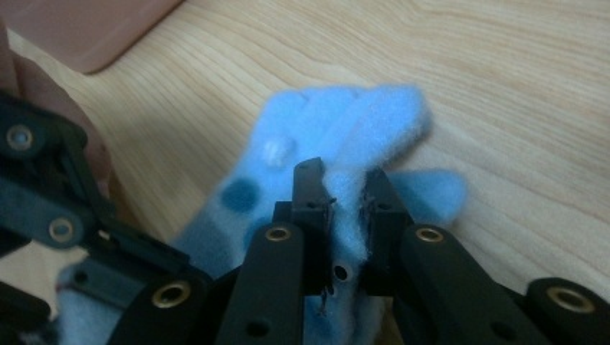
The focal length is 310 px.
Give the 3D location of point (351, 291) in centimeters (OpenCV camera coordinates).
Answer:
(1.2, 3.0, 7.7)

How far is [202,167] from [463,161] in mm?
116

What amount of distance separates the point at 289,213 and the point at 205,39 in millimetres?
169

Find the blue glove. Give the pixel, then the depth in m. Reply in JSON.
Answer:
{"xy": [338, 121], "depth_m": 0.111}

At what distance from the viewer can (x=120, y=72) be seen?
0.224 metres

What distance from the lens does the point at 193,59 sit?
200 millimetres

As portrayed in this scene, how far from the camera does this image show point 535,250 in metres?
0.093

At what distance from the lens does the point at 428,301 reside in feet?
0.176

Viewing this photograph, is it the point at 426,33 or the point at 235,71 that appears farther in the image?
the point at 235,71

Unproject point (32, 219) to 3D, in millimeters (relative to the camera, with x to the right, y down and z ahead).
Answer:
(-63, 11, 72)

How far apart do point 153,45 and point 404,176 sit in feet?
0.691

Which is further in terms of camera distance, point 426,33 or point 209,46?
point 209,46

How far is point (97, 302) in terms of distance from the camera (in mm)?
76

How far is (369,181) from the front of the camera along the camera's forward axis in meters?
0.088

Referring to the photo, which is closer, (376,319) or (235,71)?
(376,319)

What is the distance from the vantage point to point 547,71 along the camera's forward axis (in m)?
0.117

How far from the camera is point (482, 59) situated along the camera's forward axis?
129 mm
